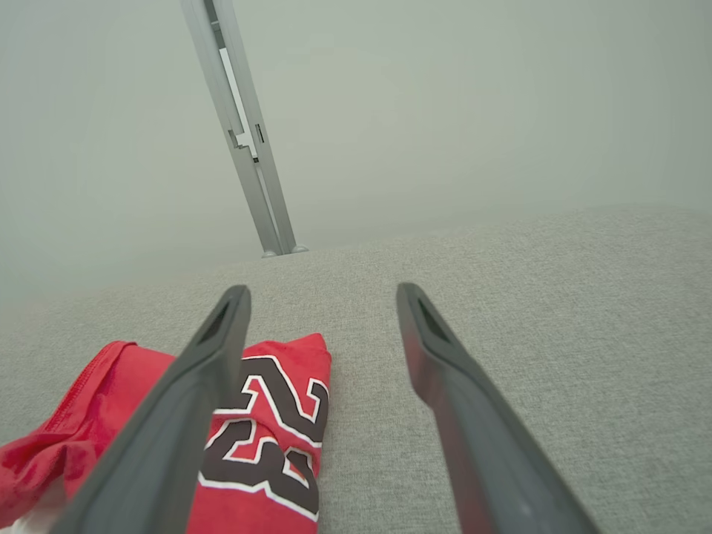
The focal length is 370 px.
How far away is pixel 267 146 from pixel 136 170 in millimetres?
284

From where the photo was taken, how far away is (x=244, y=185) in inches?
28.67

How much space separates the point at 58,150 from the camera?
2.232 feet

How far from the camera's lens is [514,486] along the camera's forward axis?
0.200 feet

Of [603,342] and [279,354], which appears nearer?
[279,354]

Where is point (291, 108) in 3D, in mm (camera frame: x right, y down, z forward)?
(-119, -291, 661)

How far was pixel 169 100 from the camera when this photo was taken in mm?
644

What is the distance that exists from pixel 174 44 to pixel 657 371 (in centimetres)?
76.8

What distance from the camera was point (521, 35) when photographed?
0.62 meters

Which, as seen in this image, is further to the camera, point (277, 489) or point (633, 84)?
point (633, 84)

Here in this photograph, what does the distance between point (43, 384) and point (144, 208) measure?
20.93 inches

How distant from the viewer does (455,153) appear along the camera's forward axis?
2.324 feet

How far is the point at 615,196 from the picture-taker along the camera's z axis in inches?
29.79

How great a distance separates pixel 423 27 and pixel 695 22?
0.43 meters

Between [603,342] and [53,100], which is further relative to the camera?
[53,100]

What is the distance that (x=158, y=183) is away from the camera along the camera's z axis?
0.72m

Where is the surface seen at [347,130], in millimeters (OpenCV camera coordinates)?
(-17, -252, 683)

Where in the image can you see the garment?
[273, 423]
